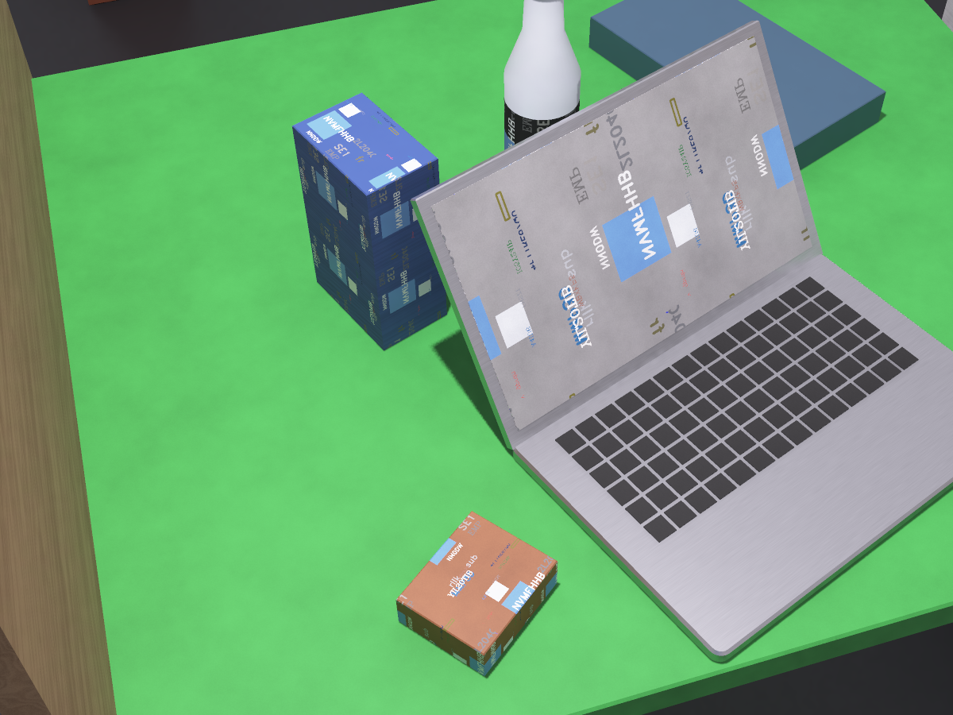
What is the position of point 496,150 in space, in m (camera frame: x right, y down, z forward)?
(0.018, -0.185, 1.196)

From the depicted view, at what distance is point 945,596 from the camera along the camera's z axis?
2.927 feet

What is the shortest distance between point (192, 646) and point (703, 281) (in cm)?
46.2

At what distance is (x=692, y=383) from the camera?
1.00 metres

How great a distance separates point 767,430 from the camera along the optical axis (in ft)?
3.18

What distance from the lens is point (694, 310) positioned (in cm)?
102.9

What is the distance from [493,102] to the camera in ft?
4.07

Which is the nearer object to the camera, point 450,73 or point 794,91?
point 794,91

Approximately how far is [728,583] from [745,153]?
0.34 metres

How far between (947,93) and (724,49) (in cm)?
33.9

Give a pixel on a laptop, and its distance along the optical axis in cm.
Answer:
(692, 345), 102.5 cm

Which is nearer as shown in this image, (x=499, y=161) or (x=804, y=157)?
(x=499, y=161)

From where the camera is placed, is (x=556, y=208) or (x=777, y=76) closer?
(x=556, y=208)

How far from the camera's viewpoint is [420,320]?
41.31 inches

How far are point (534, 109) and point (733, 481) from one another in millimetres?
325

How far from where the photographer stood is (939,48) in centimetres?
127.9

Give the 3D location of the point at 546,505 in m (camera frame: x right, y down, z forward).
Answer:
(0.050, 0.105, 0.946)

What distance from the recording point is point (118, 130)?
1226 mm
